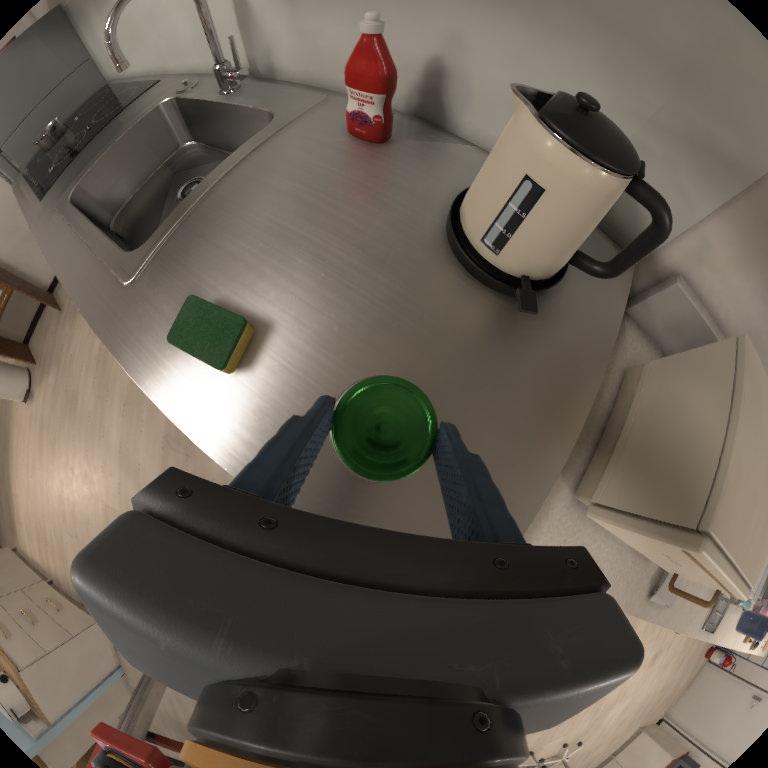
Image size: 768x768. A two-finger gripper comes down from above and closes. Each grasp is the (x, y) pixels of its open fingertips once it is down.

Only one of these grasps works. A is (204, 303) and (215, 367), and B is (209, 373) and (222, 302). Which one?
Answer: B

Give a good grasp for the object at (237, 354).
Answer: [[197, 368], [229, 304]]

